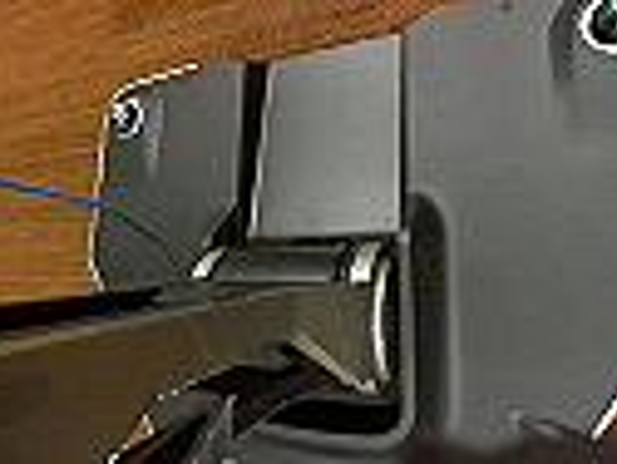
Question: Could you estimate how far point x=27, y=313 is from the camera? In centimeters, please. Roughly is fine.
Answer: roughly 22 centimeters

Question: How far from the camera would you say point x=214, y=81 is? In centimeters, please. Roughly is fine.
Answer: roughly 54 centimeters

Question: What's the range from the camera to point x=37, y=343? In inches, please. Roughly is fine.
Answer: roughly 5 inches

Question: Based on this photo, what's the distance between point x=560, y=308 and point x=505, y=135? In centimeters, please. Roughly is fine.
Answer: roughly 15 centimeters

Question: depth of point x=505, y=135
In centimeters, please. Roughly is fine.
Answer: roughly 40 centimeters

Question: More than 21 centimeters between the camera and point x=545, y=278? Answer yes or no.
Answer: yes

